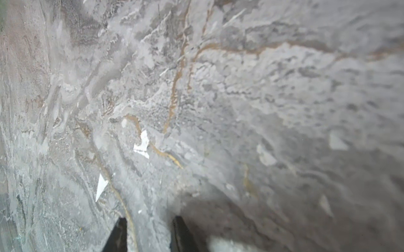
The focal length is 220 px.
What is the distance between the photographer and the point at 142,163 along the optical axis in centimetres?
11.4

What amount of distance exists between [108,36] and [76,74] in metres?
0.05

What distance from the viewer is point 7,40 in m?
0.27

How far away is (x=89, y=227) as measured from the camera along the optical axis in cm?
14.2

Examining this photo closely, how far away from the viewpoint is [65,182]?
0.16 meters

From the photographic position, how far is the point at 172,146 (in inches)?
4.07

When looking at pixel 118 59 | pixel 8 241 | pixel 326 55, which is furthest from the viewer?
pixel 8 241

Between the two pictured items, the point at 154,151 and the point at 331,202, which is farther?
the point at 154,151

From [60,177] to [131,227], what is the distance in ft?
0.31

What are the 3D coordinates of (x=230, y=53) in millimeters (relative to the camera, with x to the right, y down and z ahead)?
(10, -27, 87)

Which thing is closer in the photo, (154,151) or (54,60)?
(154,151)

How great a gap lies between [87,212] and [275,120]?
13.6 cm

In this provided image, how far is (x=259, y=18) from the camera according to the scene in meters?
0.08

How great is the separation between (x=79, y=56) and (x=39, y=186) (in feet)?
0.45

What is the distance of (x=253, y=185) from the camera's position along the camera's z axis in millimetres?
85

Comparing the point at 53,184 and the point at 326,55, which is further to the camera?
the point at 53,184

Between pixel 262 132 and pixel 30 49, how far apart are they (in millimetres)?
270

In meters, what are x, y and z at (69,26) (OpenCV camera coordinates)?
(-0.112, -0.079, 0.158)

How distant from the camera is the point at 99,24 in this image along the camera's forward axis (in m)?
0.13

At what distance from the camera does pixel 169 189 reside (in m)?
0.10

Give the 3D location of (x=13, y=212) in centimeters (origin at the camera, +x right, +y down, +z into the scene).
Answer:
(-24.5, 10.8, 24.1)

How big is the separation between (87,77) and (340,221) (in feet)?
0.49

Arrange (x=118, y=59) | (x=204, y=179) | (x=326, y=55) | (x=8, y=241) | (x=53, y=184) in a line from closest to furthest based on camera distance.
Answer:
(x=326, y=55) → (x=204, y=179) → (x=118, y=59) → (x=53, y=184) → (x=8, y=241)
